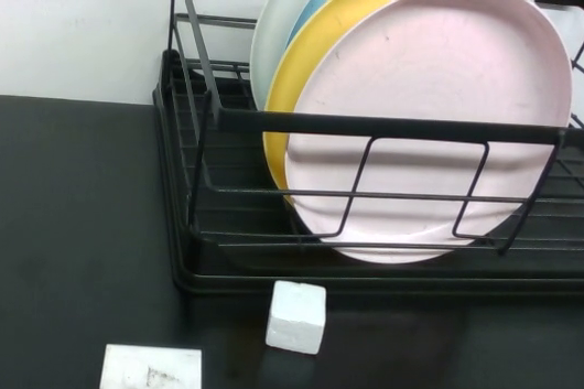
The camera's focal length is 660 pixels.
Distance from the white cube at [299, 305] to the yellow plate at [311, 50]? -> They're about 7 in apart.
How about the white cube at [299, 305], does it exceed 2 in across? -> nope
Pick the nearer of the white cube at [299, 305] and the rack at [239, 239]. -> The white cube, I think.
